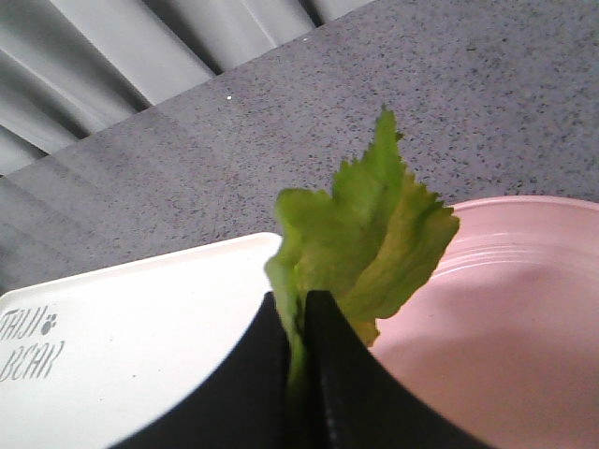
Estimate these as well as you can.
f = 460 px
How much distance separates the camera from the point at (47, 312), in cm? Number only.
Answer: 42.5
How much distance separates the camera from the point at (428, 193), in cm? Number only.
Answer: 14.2
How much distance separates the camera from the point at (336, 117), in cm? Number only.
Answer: 35.8
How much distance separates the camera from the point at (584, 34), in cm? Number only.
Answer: 27.3
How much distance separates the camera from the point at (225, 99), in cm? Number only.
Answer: 47.3
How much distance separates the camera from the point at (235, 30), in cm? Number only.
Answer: 47.0
